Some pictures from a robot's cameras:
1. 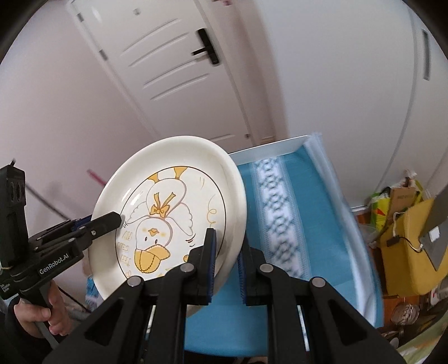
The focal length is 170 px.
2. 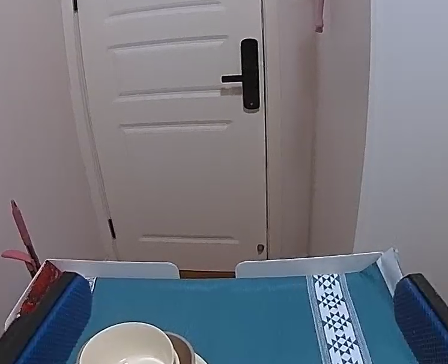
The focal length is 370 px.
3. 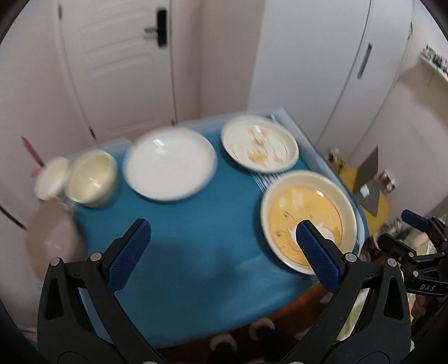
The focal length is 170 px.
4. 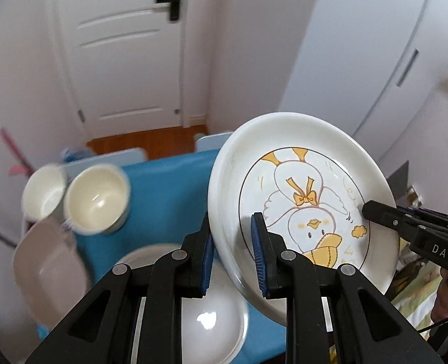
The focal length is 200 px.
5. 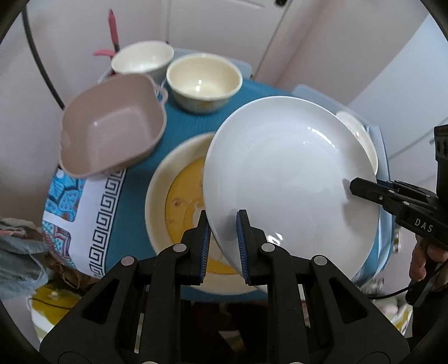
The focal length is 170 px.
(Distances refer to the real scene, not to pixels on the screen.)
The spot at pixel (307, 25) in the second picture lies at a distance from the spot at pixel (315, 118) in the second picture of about 0.38 m.
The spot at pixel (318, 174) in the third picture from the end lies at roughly 0.35 m from the camera.
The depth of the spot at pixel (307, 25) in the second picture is 1.32 m.
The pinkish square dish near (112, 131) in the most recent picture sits 0.24 m from the camera.
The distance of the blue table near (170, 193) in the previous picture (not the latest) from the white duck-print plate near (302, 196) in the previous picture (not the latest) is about 0.30 m.
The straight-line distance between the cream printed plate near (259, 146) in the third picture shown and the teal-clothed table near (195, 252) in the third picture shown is 0.29 m.
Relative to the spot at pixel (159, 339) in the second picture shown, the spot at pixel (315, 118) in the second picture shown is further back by 1.01 m.
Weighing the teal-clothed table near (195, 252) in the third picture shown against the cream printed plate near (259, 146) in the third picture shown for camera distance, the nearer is the teal-clothed table.
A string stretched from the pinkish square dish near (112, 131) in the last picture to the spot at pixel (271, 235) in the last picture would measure 0.29 m.
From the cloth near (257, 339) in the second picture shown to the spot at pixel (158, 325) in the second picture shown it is 0.16 m.
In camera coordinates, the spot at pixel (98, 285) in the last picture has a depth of 0.05 m.
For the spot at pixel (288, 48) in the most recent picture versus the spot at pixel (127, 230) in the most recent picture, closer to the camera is the spot at pixel (127, 230) in the most recent picture.
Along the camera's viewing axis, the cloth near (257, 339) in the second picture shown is 0.54 m out.
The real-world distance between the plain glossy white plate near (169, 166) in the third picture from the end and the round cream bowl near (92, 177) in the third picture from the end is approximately 0.19 m.
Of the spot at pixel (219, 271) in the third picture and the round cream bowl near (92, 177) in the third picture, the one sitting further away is the round cream bowl near (92, 177) in the third picture.
